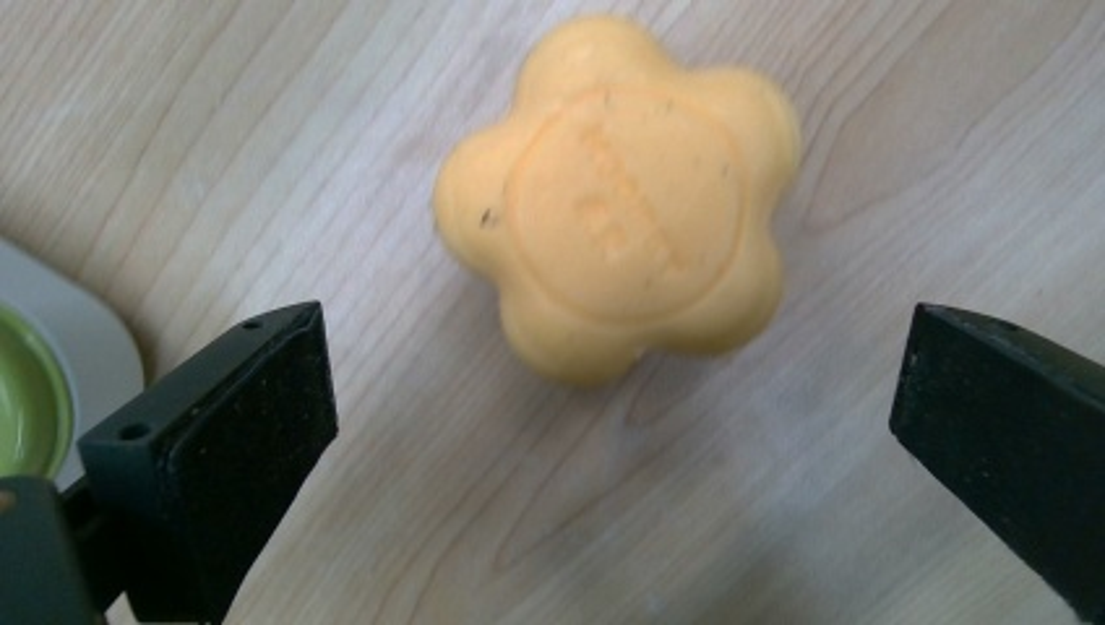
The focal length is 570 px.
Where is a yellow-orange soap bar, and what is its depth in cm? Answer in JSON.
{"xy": [608, 196], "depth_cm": 8.8}
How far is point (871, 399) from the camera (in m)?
0.129
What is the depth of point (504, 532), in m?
0.139
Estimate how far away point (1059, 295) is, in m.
0.123
